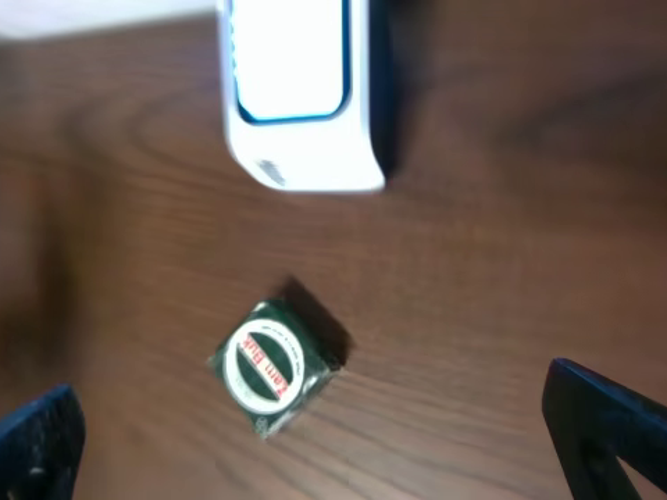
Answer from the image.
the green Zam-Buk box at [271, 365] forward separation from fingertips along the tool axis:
6 inches
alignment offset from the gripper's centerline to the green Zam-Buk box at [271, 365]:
left by 1 inch, down by 4 inches
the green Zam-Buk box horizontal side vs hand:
left
